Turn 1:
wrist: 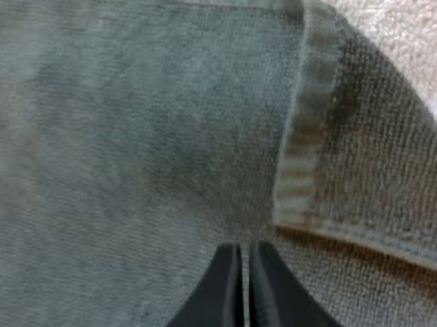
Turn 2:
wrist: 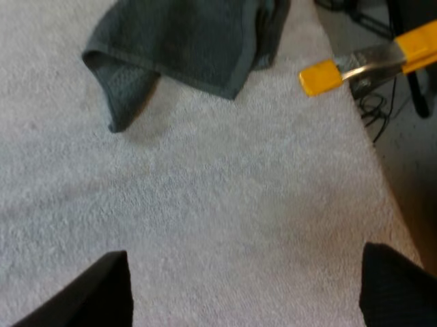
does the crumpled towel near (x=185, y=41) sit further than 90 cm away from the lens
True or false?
False
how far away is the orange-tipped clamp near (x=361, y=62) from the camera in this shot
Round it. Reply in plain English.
Its depth is about 38 cm.
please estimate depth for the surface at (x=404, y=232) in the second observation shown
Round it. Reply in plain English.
Roughly 34 cm from the viewpoint.
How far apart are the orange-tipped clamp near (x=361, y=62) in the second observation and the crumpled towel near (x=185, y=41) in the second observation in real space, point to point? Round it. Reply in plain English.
They're about 16 cm apart.
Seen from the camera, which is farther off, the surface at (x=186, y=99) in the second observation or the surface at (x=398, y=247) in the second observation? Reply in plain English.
The surface at (x=186, y=99) in the second observation, I'd say.
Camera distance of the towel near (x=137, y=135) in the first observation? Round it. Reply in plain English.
About 19 cm.
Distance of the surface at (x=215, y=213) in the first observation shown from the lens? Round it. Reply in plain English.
Close to 19 cm.
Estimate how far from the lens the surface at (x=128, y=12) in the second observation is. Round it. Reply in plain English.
About 40 cm from the camera.
